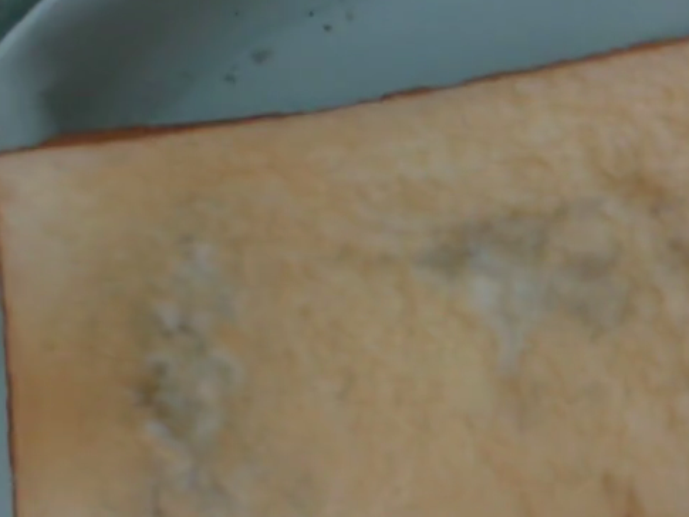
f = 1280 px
[request] Give the depth of pixel (668, 257) relative to the camera.
(A) 10 inches
(B) 5 inches
[reply] B
[request] Tell me how far into the scene pixel (216, 344) sits, measured from the camera.
(A) 10 inches
(B) 5 inches
(C) 3 inches
[reply] B
[request] Is it more than 2.2 inches from the camera to pixel (174, 324)?
(A) No
(B) Yes
[reply] B
[request] Tell me: pixel (625, 37) or pixel (206, 294), which is nearer the camera?
(A) pixel (625, 37)
(B) pixel (206, 294)
[reply] B
